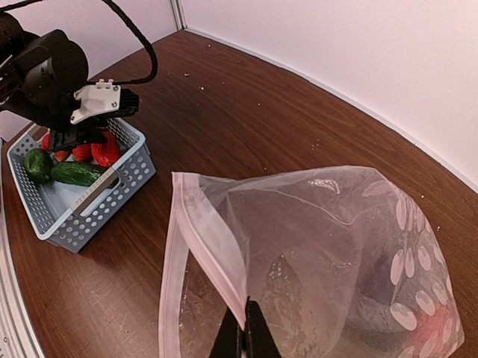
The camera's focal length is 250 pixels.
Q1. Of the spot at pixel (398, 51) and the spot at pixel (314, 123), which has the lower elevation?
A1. the spot at pixel (314, 123)

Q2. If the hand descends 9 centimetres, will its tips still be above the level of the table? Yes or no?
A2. yes

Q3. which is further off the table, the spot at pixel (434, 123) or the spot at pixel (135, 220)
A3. the spot at pixel (434, 123)

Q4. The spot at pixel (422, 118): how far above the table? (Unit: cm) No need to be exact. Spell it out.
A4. four centimetres

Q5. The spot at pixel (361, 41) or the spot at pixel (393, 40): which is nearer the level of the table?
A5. the spot at pixel (361, 41)

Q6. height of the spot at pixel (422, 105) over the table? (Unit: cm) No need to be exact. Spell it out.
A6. seven centimetres

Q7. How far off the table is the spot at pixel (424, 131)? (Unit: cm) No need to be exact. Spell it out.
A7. two centimetres

